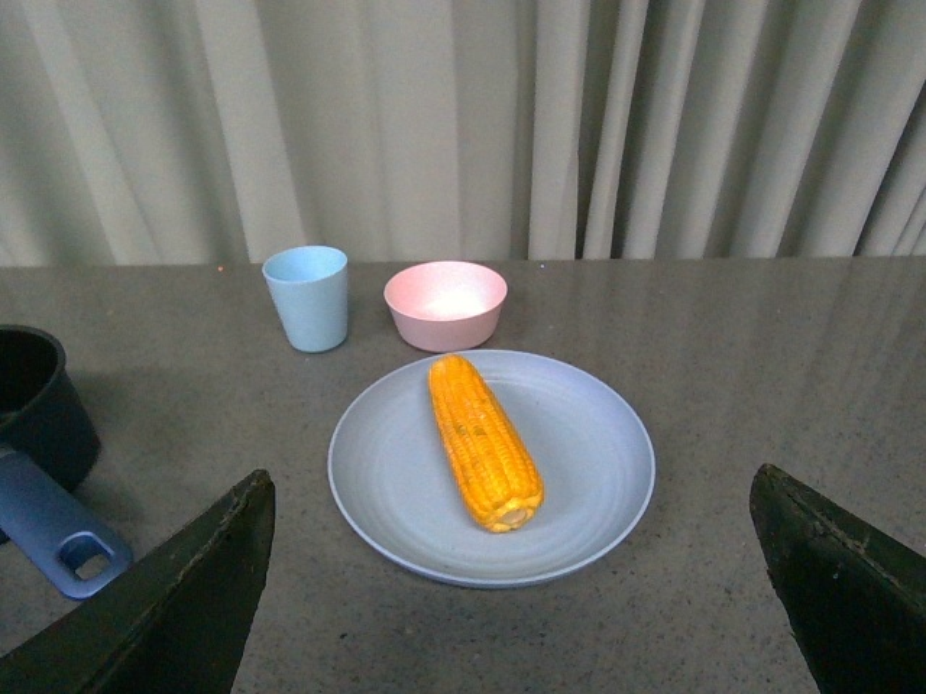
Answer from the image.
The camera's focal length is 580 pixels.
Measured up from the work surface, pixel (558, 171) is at 0.12m.
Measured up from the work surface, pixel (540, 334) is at 0.00m.
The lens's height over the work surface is 0.30m.
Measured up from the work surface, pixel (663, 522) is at 0.00m.
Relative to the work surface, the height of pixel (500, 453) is 0.05m.
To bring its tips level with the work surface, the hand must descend 0.23m.
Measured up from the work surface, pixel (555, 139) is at 0.15m.
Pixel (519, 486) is 0.04m above the work surface.
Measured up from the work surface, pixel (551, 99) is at 0.19m.
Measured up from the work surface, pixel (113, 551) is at 0.09m.
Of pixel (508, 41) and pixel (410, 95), pixel (508, 41) is higher.
